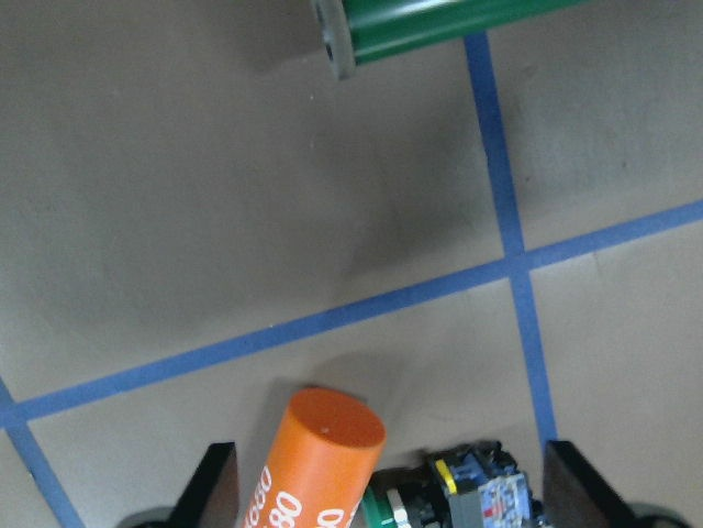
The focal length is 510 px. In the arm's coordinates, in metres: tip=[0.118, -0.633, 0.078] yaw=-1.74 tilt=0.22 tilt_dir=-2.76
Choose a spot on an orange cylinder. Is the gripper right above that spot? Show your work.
Orange cylinder: pixel (331, 439)
Spot straight below the gripper: (360, 340)
Offset right in the picture ≈ -0.017 m
Offset up in the picture ≈ -0.024 m
Picture right, in the arm's axes = (cos(yaw), sin(yaw)) = (cos(-1.74), sin(-1.74)) = (-0.168, -0.986)
Picture up, in the arm's axes = (-sin(yaw), cos(yaw)) = (0.986, -0.168)
Move = offset right × picture right + offset up × picture up = -0.017 × (-0.168, -0.986) + (-0.024) × (0.986, -0.168) = (-0.021, 0.021) m
Target = tip + move = (0.118, -0.633) + (-0.021, 0.021) = (0.097, -0.612) m
Length of the move = √((-0.021)² + 0.021²) = 0.030 m
Lined up (within 0.02 m)? 0.030 ≥ 0.02, so no
